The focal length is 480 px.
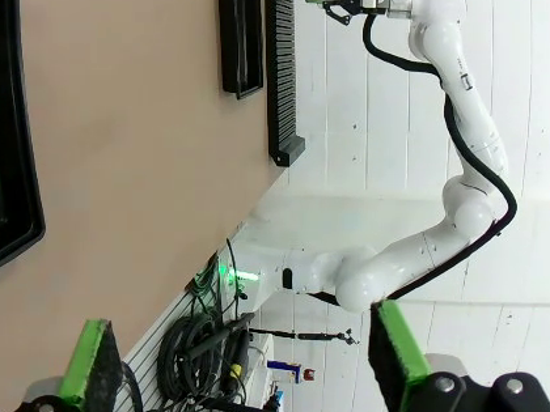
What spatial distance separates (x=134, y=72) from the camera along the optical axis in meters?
0.468

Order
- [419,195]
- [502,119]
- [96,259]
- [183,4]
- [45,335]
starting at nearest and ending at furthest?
1. [45,335]
2. [96,259]
3. [183,4]
4. [502,119]
5. [419,195]

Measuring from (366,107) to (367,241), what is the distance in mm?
637

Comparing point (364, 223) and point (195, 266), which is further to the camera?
point (364, 223)

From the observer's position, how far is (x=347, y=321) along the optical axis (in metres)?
2.440

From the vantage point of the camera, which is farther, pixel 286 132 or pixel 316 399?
pixel 316 399

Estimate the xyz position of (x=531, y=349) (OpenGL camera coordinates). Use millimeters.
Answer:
(1416, -814, -2283)

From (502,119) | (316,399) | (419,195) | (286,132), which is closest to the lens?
(286,132)

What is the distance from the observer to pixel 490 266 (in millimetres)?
2122

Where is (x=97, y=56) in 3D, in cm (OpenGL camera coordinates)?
(-16.4, 13.7, -40.1)

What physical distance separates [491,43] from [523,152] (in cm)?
51.5

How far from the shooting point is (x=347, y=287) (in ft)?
3.620

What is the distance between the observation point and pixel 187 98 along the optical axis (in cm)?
60.4

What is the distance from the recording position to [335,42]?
6.753ft

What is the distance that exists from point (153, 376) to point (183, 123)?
52.1 cm

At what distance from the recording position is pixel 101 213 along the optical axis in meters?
0.433

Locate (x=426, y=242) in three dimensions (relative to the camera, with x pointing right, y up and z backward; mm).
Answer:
(347, -87, -1051)

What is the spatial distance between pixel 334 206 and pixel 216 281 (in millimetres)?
1228

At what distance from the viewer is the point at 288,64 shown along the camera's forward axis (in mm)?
1042

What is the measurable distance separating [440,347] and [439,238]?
1.559 m

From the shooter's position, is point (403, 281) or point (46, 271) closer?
point (46, 271)

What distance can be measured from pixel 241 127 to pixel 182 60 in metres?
0.263

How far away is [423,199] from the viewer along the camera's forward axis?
2.161 meters
